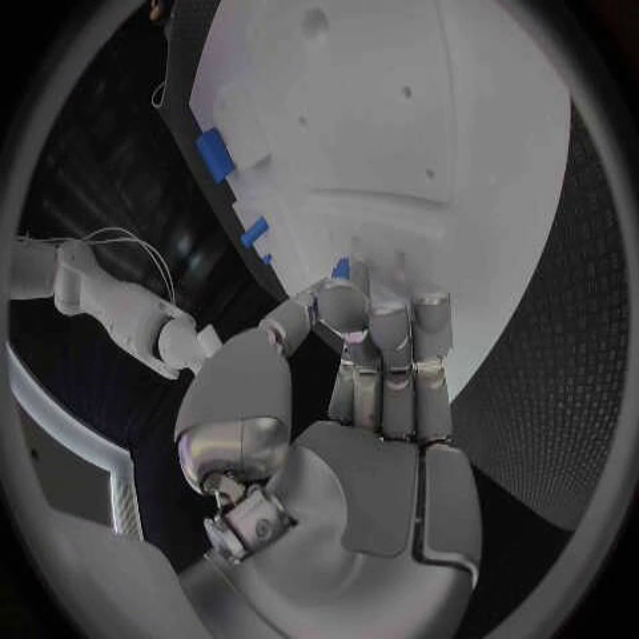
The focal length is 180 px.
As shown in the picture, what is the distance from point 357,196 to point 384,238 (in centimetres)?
2.9

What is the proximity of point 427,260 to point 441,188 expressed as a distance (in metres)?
0.038

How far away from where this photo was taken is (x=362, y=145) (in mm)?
79

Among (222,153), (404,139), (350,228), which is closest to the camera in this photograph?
(404,139)

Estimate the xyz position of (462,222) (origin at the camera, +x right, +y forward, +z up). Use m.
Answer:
(0.072, 0.073, 0.040)

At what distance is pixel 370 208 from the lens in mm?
108

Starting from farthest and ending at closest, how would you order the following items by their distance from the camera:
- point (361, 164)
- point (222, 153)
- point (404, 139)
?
point (222, 153)
point (361, 164)
point (404, 139)

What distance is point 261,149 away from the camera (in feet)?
0.432

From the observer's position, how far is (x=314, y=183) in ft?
0.399

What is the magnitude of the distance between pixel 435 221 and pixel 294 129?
10.4 cm

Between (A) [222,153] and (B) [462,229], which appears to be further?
(A) [222,153]

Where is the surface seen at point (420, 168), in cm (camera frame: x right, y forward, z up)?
(4.5, 6.7, 5.7)

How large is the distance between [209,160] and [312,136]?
16.9 cm

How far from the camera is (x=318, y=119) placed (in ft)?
0.274

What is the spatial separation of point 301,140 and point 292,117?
0.049ft

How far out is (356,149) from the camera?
0.083 metres

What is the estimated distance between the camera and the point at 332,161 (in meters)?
0.099

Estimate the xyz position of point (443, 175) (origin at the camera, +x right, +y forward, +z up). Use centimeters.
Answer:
(5.4, 6.1, 5.2)

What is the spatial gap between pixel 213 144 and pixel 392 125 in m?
0.221

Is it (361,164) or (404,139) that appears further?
(361,164)

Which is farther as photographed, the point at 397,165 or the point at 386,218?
the point at 386,218

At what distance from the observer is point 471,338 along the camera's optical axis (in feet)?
0.359

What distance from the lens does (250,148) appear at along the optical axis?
136mm
